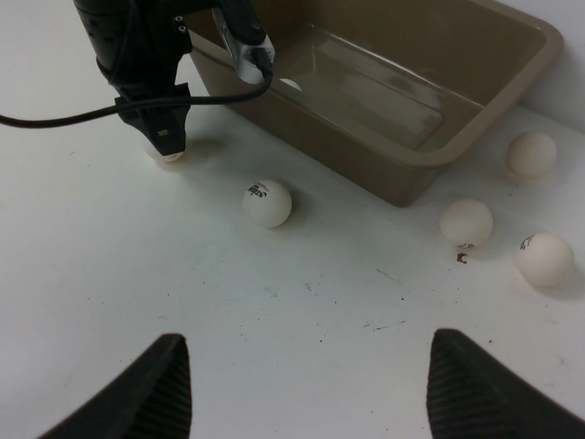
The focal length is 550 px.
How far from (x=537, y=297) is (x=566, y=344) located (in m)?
0.040

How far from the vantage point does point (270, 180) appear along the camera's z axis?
1.476 feet

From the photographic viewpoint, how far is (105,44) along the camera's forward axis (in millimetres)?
369

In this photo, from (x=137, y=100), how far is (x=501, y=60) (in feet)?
1.113

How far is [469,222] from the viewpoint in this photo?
1.403 ft

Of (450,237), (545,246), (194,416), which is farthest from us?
(450,237)

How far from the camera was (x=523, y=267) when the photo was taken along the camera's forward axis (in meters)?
0.422

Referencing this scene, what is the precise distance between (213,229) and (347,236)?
0.111 metres

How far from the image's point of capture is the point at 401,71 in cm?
59.5

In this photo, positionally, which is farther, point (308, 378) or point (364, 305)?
point (364, 305)

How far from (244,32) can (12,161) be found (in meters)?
0.273

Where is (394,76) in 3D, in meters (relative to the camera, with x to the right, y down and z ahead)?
(0.108, -0.151, 0.590)

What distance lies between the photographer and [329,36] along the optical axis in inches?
24.94

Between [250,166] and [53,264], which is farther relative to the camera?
[250,166]

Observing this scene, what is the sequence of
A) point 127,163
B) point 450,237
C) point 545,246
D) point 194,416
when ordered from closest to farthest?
point 194,416
point 545,246
point 450,237
point 127,163

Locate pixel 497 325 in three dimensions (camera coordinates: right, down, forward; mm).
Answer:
(151, 78, 409)

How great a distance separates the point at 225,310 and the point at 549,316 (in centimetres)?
24.2

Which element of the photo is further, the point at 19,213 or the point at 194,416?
the point at 19,213

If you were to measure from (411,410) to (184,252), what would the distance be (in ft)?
0.689

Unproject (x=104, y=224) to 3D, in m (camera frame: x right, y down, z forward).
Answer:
(-0.157, 0.004, 0.464)

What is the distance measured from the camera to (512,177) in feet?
1.648

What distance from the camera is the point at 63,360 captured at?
0.389 meters

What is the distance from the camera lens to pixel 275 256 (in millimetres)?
445
